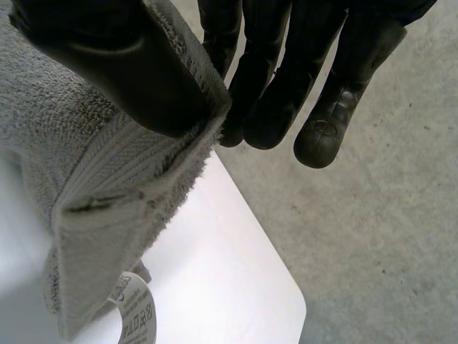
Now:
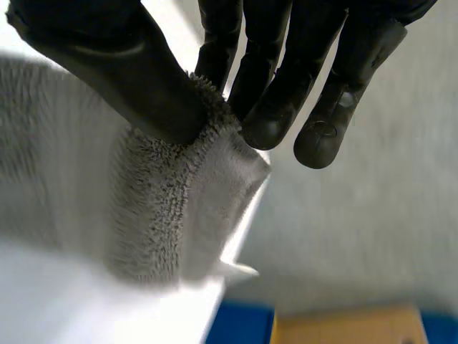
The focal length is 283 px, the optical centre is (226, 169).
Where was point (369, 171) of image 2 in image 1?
[406, 317]
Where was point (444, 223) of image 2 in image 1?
out of view
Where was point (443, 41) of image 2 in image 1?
[453, 206]
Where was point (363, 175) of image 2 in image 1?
[400, 321]
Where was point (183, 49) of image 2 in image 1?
[230, 200]
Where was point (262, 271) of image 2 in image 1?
out of view
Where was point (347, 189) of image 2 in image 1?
[385, 333]
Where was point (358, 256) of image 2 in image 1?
out of view
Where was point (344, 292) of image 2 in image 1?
out of view
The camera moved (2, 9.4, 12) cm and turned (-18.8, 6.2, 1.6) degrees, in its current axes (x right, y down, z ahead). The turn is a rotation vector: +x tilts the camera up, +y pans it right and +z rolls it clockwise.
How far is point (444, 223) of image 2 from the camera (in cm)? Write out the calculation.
Match in image 1: out of view, so can't triangulate
Depth by eye ~ 63.5 cm
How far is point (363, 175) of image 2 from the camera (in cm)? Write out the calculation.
Match in image 1: (400, 321)
Lens distortion: small
Without the rotation = (400, 321) rotated by (18.8, -6.2, -1.6) degrees = (348, 208)
Shift in y = 208 - 175 = 33 px
Pixels from centre = 208 - 169 = 39 px
Depth = (focal length * move down - pixels from centre * move ahead) / shift = (283 * 9.4 - 39 * 12) / 33 = (2660.2 - 468) / 33 = 2192.2 / 33 = 66.4 cm
